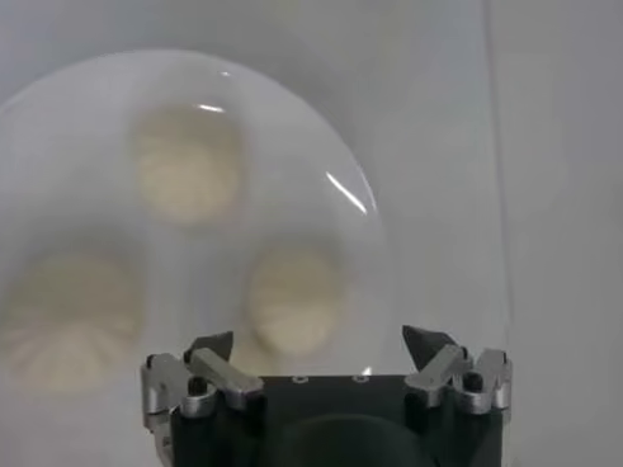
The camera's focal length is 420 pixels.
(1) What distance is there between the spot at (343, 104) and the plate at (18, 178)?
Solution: ~26.3 cm
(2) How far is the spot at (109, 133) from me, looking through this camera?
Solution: ~28.1 cm
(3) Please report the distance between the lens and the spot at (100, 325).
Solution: ~26.8 cm
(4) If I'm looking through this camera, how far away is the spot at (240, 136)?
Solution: ~32.7 cm
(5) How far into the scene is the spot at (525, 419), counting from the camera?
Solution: ~45.6 cm
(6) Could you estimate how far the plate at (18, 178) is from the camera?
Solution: ~25.2 cm
